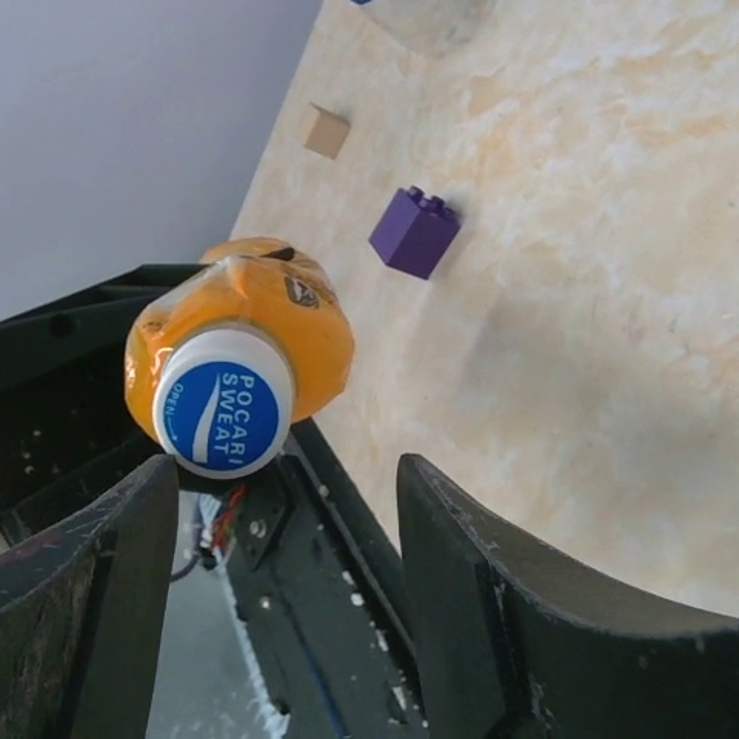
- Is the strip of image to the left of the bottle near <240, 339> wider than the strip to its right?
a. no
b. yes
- a
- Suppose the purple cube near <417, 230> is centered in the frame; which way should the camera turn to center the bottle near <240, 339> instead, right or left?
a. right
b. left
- b
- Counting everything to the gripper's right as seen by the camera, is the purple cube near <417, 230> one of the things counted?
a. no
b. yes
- b
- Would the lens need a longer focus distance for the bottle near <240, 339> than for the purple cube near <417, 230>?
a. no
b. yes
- a
